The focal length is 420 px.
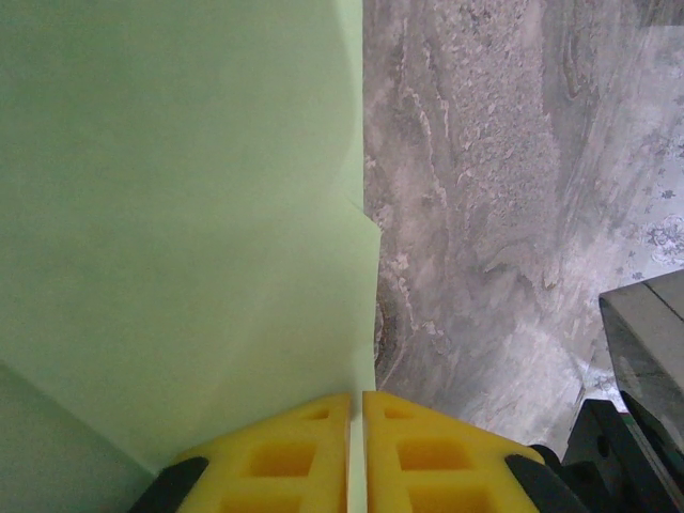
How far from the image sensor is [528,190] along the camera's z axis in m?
0.152

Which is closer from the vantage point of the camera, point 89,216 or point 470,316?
point 89,216

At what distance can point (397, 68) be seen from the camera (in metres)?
0.076

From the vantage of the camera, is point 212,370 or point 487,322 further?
point 487,322

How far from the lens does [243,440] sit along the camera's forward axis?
68 mm

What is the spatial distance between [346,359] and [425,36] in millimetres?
67

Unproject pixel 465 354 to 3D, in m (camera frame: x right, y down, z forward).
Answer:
(0.044, 0.036, 0.154)

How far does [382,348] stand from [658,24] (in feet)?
0.866

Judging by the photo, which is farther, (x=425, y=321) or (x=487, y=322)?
(x=487, y=322)

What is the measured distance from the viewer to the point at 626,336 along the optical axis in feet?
0.313

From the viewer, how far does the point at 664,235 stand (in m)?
0.553

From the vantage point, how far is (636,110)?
26.3 cm

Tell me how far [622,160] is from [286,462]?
0.307m

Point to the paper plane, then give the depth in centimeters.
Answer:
(181, 214), 5.3 centimeters

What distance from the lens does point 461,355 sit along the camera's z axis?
5.97 inches

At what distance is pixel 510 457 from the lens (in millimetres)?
61

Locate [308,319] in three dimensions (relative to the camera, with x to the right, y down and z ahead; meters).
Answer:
(-0.007, 0.012, 0.078)

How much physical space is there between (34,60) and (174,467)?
54 millimetres
